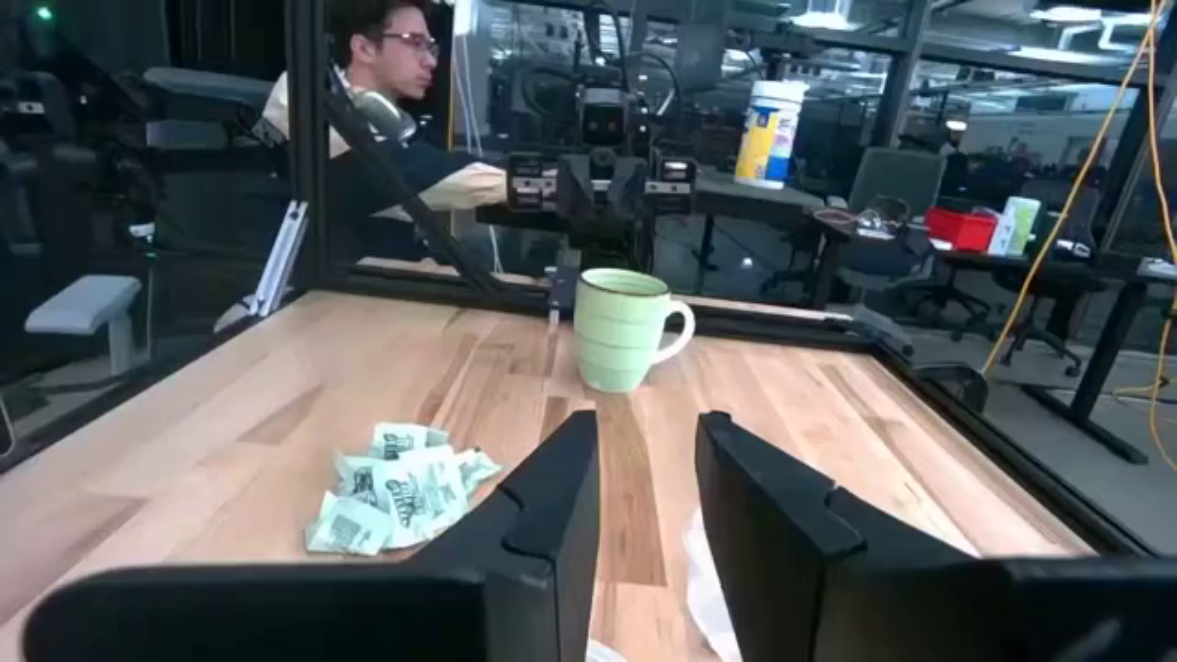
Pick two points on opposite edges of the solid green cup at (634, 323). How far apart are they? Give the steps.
Real size ≈ 11.7 cm
Endpoints: (634, 273), (634, 388)
Size in the image = 388 - 273 = 115 px
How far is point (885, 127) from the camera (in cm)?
375.6
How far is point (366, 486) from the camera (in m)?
0.379
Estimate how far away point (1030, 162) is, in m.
3.620
